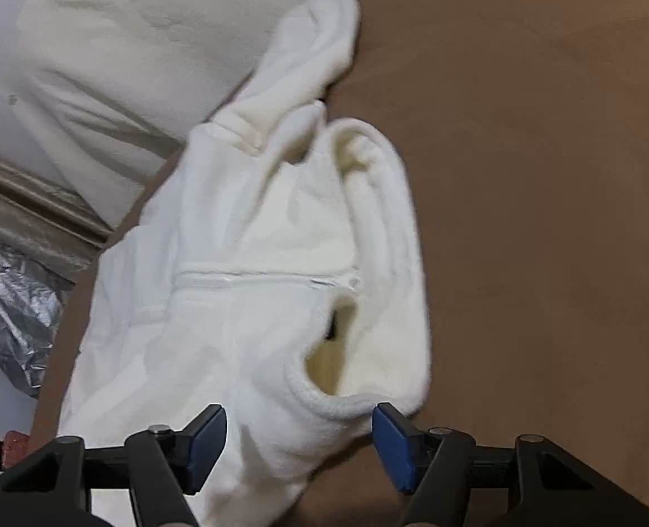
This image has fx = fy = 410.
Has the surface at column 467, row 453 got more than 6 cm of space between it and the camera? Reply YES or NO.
YES
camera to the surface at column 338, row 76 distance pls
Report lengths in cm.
Approximately 39.3 cm
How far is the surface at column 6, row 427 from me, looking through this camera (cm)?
Approximately 98.9 cm
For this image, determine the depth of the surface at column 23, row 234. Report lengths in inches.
Approximately 48.7 in
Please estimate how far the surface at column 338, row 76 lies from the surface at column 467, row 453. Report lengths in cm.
Approximately 38.7 cm
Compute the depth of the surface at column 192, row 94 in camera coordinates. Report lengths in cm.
Approximately 89.0 cm
